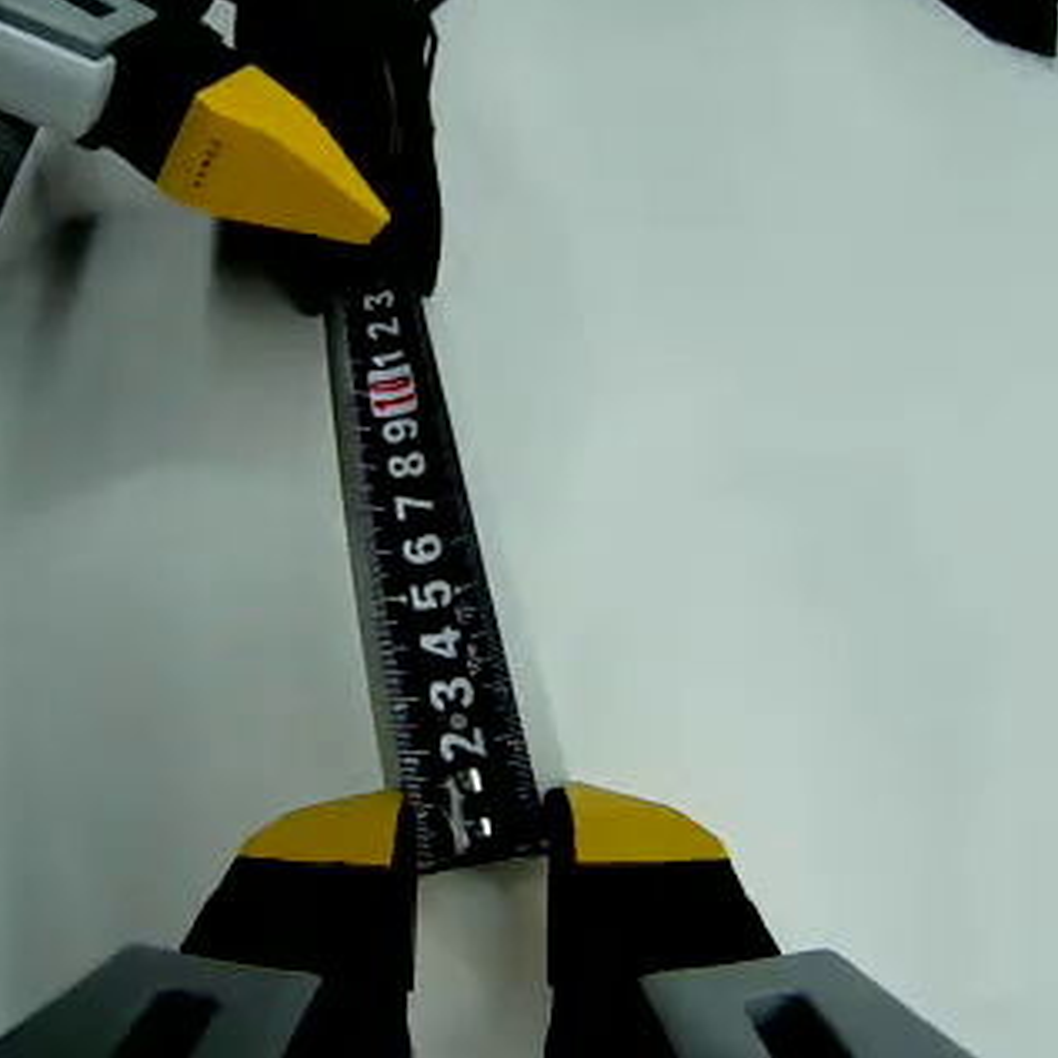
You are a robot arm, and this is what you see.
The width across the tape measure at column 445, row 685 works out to 0.9 in.
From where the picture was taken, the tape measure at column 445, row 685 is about 4.6 in away.
